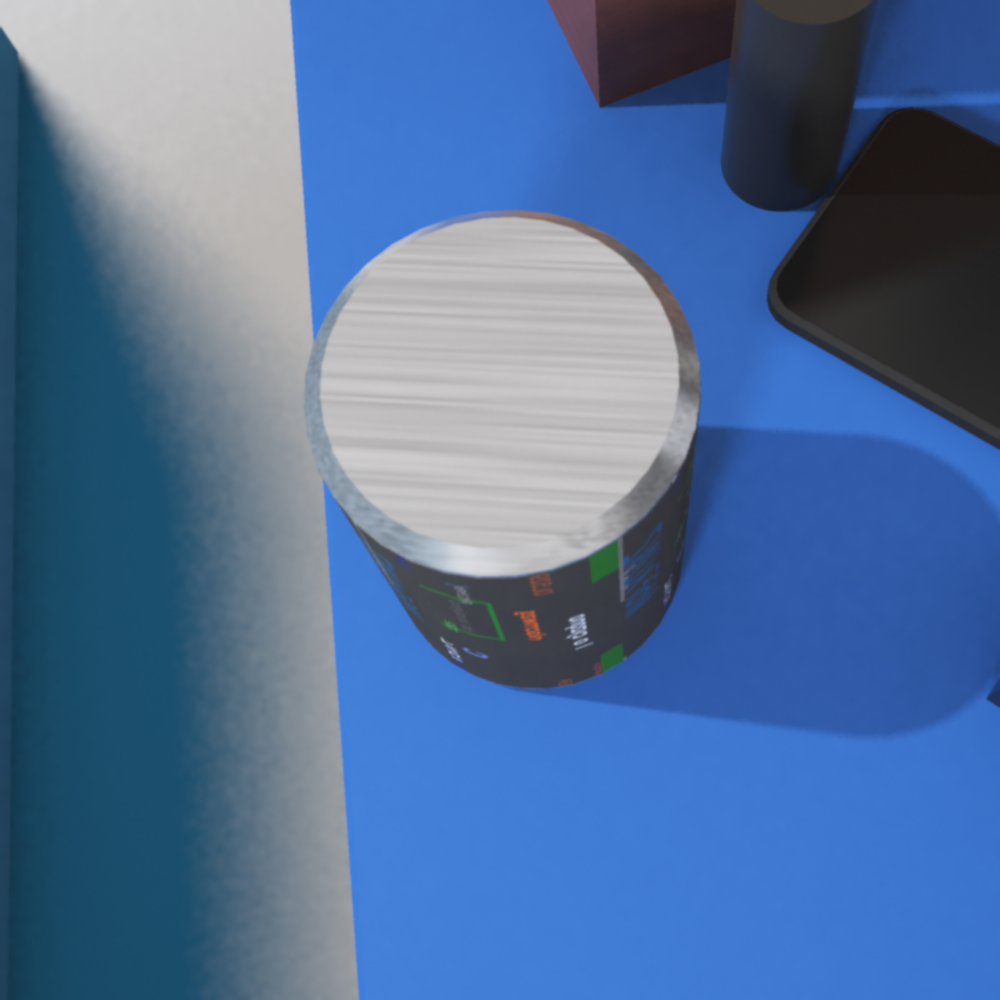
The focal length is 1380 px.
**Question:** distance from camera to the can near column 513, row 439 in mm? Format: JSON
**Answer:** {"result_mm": 248}

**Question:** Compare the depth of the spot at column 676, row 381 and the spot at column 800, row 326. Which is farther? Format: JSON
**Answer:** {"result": "spot at column 800, row 326"}

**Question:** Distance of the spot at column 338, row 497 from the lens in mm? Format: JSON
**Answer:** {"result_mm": 251}

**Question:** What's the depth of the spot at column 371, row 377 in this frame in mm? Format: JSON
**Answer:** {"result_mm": 254}

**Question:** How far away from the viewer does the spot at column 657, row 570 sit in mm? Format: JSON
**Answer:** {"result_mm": 290}

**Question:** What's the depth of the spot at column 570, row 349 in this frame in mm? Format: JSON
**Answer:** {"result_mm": 252}

